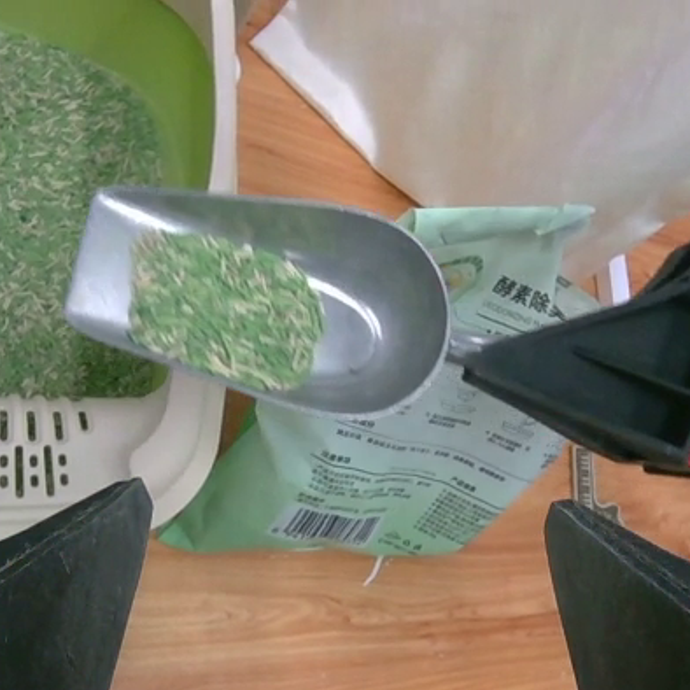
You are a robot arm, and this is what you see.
Query: State whether the crinkly green printed bag at (414,480) appears to the right or left of the fingertips in the image.
Result: right
Query: As seen in the frame, on which horizontal side of the grey metal scoop at (386,344) are the fingertips?
Result: left
Query: In the displayed image, does the grey metal scoop at (386,344) lie down or up relative to the crinkly green printed bag at (414,480)?
Result: up
Query: Which way does the crinkly green printed bag at (414,480) need to move relative to the camera to reach the grey metal scoop at (386,344), farther or closer?
Result: closer
